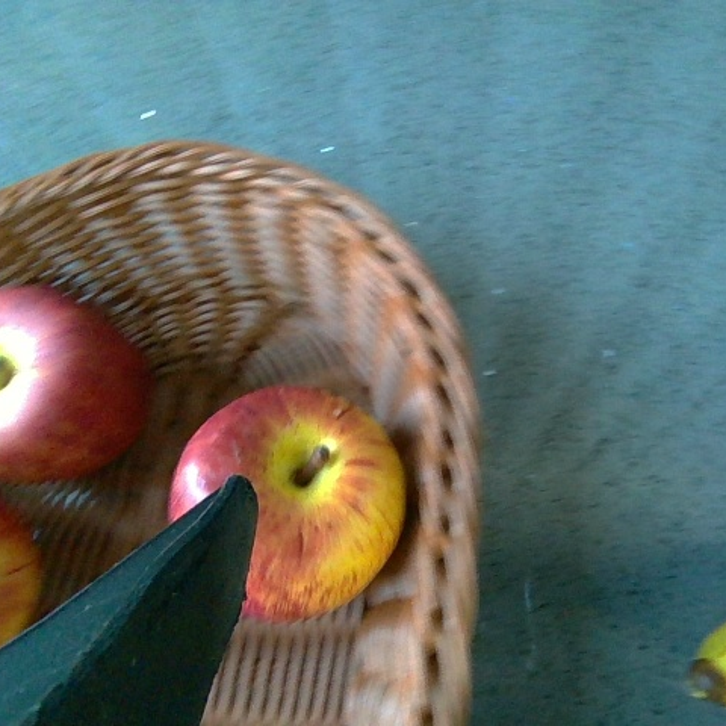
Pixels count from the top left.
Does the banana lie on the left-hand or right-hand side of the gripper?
right
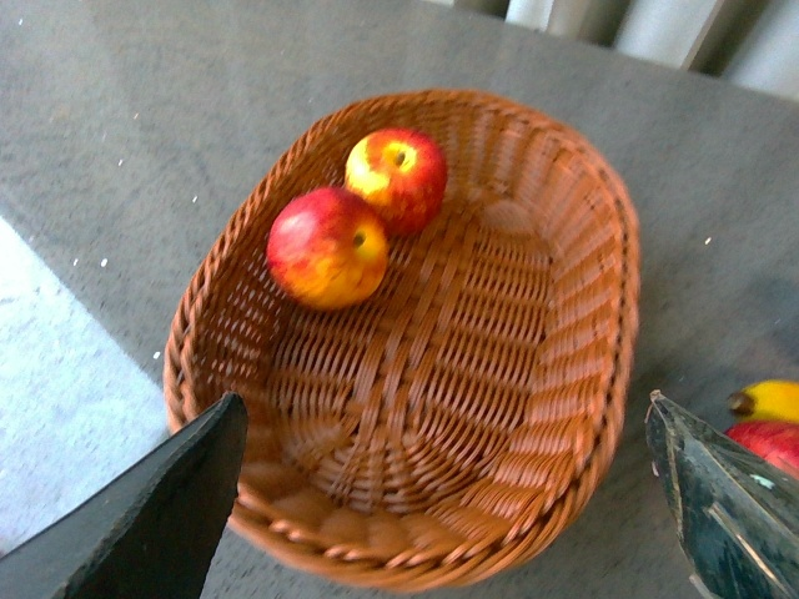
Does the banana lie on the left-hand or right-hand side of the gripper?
right
